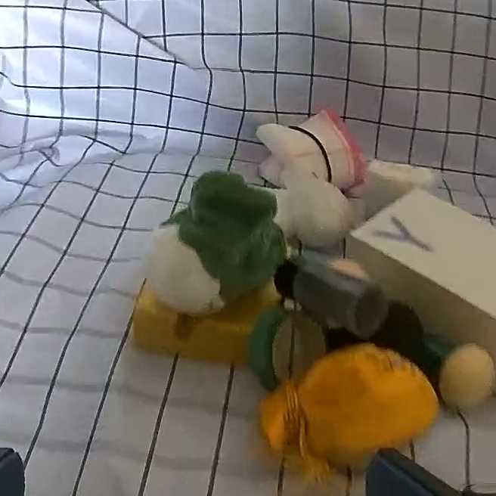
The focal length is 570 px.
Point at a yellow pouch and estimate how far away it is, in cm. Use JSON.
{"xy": [359, 402], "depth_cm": 24.8}
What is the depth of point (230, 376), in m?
0.323
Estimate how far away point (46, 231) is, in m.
0.405
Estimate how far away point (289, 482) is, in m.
0.262
